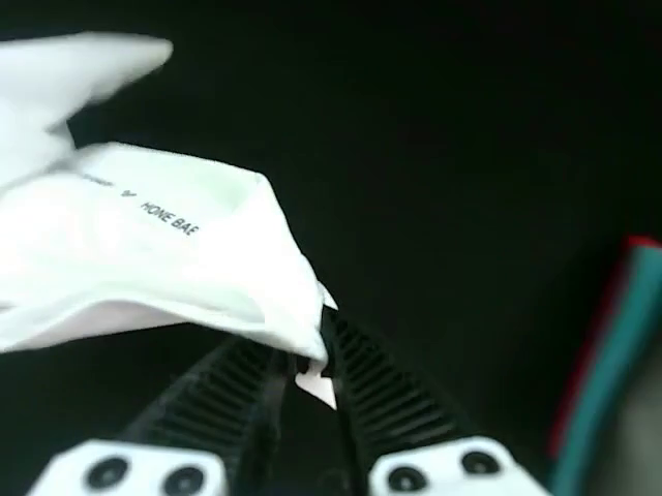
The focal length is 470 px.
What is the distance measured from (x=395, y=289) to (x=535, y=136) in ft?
0.34

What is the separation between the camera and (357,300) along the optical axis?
23.6 centimetres

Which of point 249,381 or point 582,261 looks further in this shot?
point 582,261

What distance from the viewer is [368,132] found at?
0.23 meters

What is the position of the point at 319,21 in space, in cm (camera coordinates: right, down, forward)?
(-0.3, -10.8, 23.0)

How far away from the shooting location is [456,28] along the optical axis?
23.1 centimetres

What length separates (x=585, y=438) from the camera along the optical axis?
8.26 inches

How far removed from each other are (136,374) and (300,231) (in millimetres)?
109

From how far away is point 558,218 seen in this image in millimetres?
236

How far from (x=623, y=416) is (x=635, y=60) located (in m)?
0.17

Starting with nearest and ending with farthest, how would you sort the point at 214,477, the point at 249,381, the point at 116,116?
1. the point at 214,477
2. the point at 249,381
3. the point at 116,116

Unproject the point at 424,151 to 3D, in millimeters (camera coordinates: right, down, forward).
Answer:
(49, -45, 233)

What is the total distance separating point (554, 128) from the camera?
0.767ft

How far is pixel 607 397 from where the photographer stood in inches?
8.27

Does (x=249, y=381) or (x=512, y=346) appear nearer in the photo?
(x=249, y=381)

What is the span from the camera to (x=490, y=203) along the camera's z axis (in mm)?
235

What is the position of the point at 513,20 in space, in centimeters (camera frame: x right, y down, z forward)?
(9.2, -10.9, 23.2)

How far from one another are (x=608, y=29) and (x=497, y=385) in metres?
0.19

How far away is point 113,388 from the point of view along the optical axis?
237mm

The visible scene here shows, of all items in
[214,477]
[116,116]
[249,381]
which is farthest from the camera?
[116,116]

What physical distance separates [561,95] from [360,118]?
3.93 inches

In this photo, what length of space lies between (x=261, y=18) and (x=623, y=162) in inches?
7.59
